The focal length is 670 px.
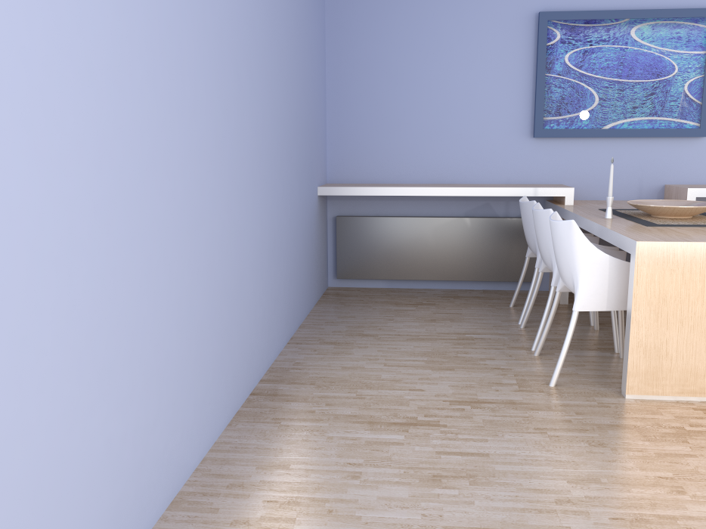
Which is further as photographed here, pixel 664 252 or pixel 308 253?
pixel 308 253

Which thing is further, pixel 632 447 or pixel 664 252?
pixel 664 252

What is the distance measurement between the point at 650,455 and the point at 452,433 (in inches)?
28.8

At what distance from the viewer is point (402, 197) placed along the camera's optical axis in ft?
17.4

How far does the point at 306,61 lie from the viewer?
4385mm

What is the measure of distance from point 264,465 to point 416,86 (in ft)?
11.6

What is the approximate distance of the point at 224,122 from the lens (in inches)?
104

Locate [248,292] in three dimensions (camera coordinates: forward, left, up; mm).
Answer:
(3045, 474, -125)

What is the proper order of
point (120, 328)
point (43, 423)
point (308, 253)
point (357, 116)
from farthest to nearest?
1. point (357, 116)
2. point (308, 253)
3. point (120, 328)
4. point (43, 423)

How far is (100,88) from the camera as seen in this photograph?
166 centimetres

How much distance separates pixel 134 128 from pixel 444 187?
10.5 feet

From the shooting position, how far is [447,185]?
16.5ft

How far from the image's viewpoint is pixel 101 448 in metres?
1.69

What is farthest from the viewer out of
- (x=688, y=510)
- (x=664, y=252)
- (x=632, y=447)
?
(x=664, y=252)

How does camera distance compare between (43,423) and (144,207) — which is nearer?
(43,423)

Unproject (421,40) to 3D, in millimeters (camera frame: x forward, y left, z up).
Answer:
(5078, -518, 1696)

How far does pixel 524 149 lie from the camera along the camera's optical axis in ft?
16.8

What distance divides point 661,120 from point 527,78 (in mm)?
1019

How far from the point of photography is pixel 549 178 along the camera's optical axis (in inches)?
203

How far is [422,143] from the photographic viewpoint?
205 inches

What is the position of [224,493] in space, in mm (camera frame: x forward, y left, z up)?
(2203, 423, -754)

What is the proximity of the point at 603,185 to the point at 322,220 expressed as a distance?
2.17 meters

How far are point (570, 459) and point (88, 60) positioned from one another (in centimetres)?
203
